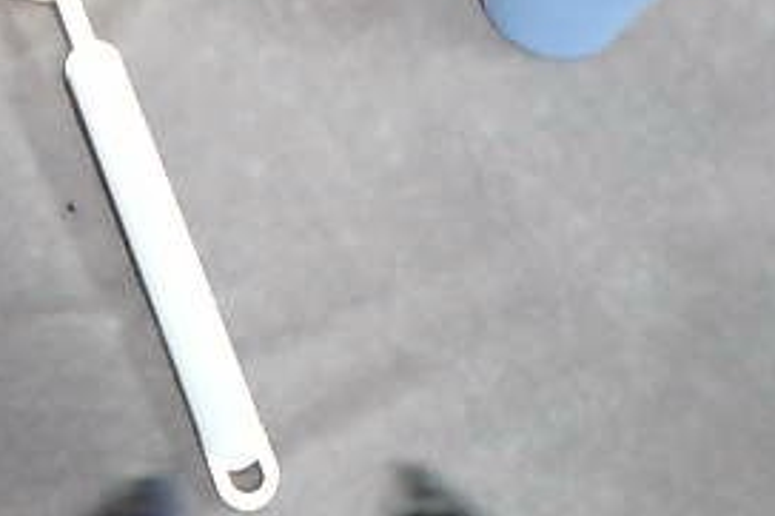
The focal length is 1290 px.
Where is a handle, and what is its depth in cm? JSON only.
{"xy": [206, 360], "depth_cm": 39.5}
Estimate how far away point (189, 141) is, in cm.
45.1
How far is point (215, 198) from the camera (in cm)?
44.1
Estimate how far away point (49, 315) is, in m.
0.411
